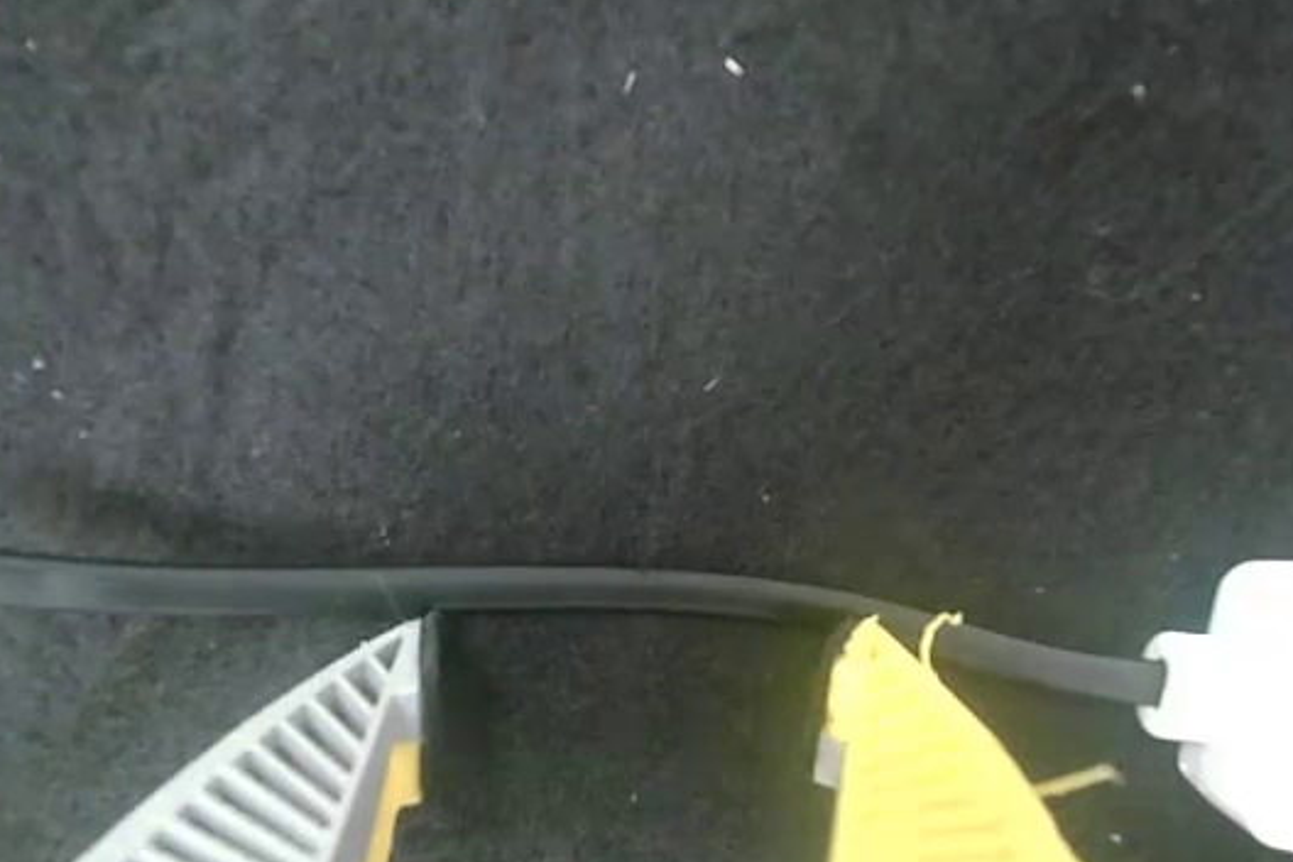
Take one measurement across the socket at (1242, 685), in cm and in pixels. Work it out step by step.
Real size ≈ 2.7 cm
Endpoints: (1242, 564), (1242, 828)
Size in pixels = 828 - 564 = 264 px
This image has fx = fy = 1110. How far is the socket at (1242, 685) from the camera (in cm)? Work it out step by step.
Depth = focal length * real size / size in pixels = 1110 * 2.7 / 264 = 11.4 cm
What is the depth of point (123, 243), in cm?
11.2
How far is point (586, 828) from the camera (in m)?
0.128
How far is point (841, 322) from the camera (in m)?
0.117
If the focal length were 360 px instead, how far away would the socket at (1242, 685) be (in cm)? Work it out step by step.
Depth = focal length * real size / size in pixels = 360 * 2.7 / 264 = 3.7 cm
